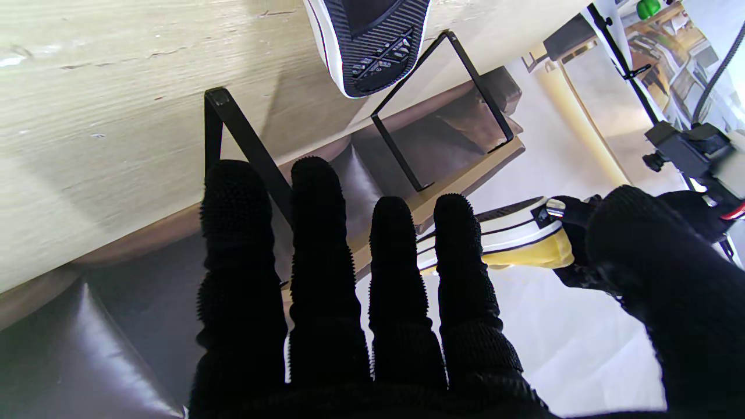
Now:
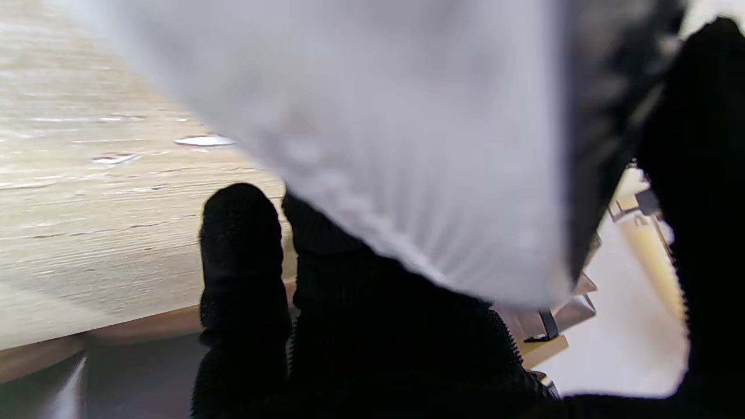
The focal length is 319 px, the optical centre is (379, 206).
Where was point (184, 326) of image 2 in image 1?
[175, 235]
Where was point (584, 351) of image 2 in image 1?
[520, 179]
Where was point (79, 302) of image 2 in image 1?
[78, 202]
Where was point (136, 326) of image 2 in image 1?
[125, 245]
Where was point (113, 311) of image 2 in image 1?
[106, 218]
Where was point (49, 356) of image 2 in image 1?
[44, 291]
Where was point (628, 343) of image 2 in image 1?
[550, 166]
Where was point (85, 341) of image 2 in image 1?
[76, 270]
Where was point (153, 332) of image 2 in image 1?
[145, 247]
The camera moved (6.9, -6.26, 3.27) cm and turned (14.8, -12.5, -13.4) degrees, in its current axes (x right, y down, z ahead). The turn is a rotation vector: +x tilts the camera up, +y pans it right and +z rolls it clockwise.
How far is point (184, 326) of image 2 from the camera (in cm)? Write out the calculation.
Match in image 1: (175, 235)
Lens distortion: small
Without the rotation = (175, 235) rotated by (-14.8, 12.5, 13.4) degrees = (246, 275)
Disparity in x = 246 - 184 = 62 px
Pixels from centre = 246 - 379 = -133 px
Depth = (focal length * move right - pixels from centre * move ahead) / disparity = (319 * 6.9 - (-133) * 3.27) / 62 = (2201.1 - (-434.91)) / 62 = 2636.01 / 62 = 42.5 cm
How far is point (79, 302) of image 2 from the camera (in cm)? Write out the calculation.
Match in image 1: (78, 202)
Lens distortion: small
Without the rotation = (78, 202) rotated by (-14.8, 12.5, 13.4) degrees = (186, 227)
Disparity in x = 186 - 79 = 107 px
Pixels from centre = 186 - 379 = -193 px
Depth = (focal length * move right - pixels from centre * move ahead) / disparity = (319 * 6.9 - (-193) * 3.27) / 107 = (2201.1 - (-631.11)) / 107 = 2832.21 / 107 = 26.5 cm
